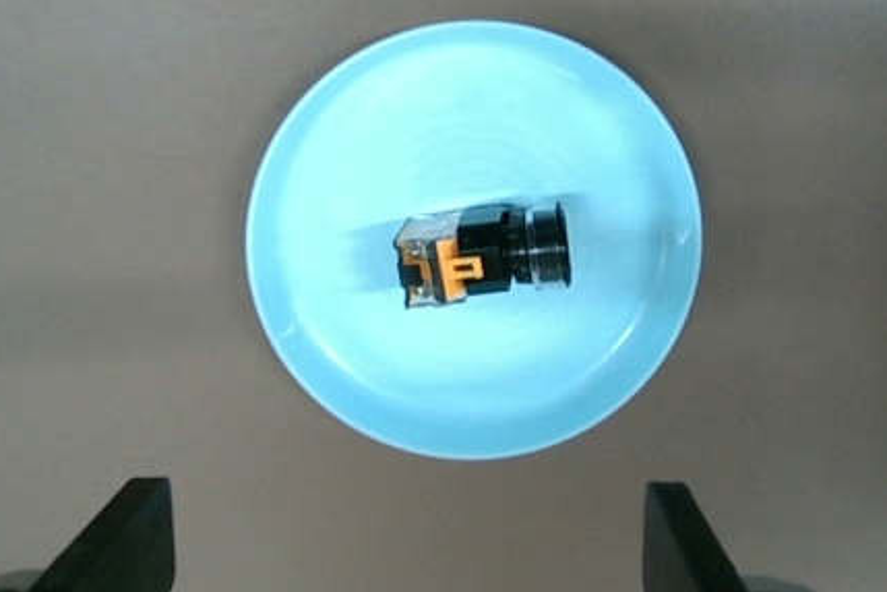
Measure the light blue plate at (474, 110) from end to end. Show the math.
True span: about 18.5 cm
Edges: (247, 240), (699, 240)
Span in pixels = 699 - 247 = 452 px
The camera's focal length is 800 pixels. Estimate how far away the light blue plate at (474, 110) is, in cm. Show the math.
Depth = focal length * true span / span in pixels = 800 * 18.5 / 452 = 32.7 cm
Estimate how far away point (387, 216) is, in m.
0.340
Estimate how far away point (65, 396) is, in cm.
35.9
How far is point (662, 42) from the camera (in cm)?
32.8
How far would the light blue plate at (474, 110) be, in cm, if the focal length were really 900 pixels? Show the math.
Depth = focal length * true span / span in pixels = 900 * 18.5 / 452 = 36.8 cm
